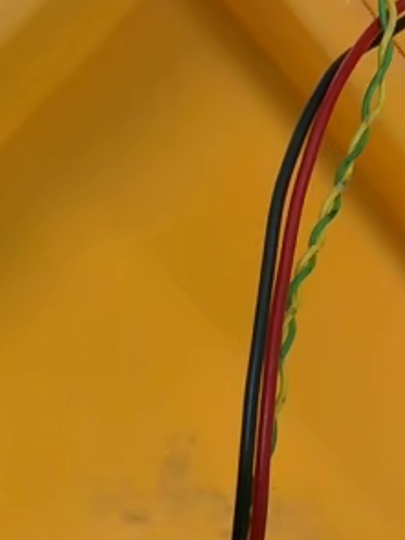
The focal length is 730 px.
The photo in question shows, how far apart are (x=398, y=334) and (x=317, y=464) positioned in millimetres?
61

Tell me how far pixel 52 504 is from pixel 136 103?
0.160 meters

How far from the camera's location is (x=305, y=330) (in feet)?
0.902

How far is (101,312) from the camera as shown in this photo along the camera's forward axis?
277 millimetres

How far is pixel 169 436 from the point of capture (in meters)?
0.283

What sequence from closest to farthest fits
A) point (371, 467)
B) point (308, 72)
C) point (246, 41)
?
point (308, 72), point (246, 41), point (371, 467)

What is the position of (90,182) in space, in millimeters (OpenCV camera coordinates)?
(-40, -30, 271)

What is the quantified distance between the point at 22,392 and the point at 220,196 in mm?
108

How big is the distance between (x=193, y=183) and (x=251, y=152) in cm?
2.4

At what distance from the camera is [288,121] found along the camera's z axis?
0.265m

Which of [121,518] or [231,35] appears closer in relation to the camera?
[231,35]

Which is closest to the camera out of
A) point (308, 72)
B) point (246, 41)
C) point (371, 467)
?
point (308, 72)

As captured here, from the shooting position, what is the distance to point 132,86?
0.265 meters

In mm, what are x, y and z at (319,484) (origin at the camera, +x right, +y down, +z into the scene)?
(48, 87, 284)

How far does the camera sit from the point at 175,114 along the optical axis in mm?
266

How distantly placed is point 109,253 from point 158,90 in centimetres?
6.0

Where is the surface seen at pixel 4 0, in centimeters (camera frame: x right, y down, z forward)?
(-5.0, -6.7, 19.9)

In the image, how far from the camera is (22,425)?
0.285 meters

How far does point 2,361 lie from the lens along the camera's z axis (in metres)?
0.281

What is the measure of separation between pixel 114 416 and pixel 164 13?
146mm

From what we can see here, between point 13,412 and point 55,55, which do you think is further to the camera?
point 13,412

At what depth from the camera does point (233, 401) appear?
28.1 centimetres

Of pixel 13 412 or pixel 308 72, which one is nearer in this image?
pixel 308 72
